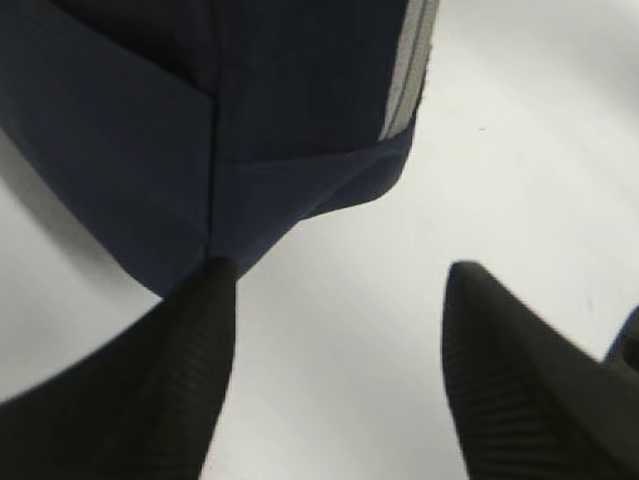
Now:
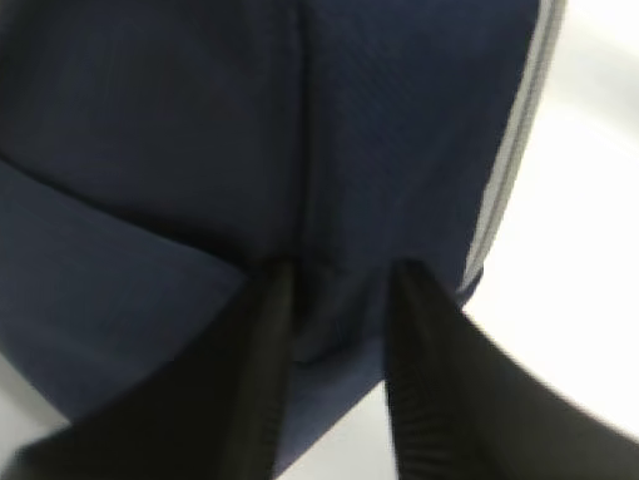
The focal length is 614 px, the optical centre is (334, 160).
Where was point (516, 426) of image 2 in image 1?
on the gripper
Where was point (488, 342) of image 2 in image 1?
on the gripper
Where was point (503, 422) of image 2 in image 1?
on the gripper
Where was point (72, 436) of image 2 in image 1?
on the gripper
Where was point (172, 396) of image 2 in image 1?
on the gripper
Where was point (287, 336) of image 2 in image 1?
on the gripper
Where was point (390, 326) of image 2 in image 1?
on the gripper
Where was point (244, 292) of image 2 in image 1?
on the gripper
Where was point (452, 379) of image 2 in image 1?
on the gripper
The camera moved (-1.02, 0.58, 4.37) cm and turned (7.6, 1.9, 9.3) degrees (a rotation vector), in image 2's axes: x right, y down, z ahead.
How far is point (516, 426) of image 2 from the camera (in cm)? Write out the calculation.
In image 1: it moves with the camera, so can't triangulate
Depth ≈ 6.5 cm
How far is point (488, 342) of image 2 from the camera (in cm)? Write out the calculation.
In image 1: it moves with the camera, so can't triangulate
Depth ≈ 8.8 cm
